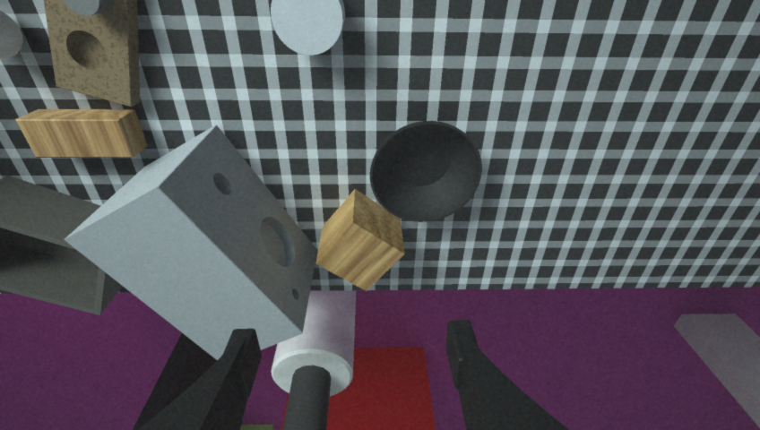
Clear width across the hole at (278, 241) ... 4.1 centimeters
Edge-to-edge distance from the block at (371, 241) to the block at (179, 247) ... 1.7 centimeters
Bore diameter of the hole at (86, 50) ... 2.3 centimeters
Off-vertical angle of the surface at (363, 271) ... 90 deg
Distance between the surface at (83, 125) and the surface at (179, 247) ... 11.7 centimeters
